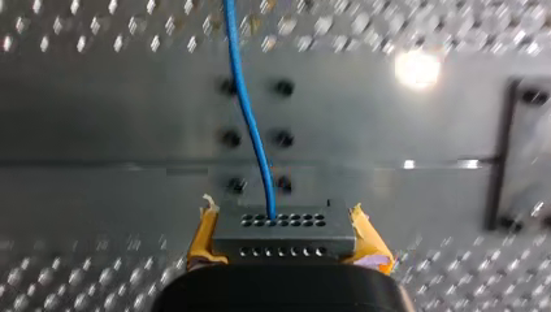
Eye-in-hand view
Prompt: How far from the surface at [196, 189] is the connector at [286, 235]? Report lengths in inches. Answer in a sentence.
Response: A string stretched from the connector at [286, 235] to the surface at [196, 189] would measure 5.4 inches.

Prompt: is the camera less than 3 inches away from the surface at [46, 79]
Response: No

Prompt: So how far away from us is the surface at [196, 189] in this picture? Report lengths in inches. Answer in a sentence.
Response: The estimated depth of the surface at [196, 189] from the camera is 9.4 inches.

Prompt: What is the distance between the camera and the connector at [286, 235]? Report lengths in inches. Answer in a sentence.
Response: The distance between the lens and the connector at [286, 235] is 4.4 inches.

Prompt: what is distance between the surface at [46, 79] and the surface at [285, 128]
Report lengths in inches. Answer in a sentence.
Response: The distance from the surface at [46, 79] to the surface at [285, 128] is 5.3 inches.

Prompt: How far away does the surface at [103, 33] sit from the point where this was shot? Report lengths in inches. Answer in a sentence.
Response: The surface at [103, 33] has a depth from the camera of 8.3 inches.

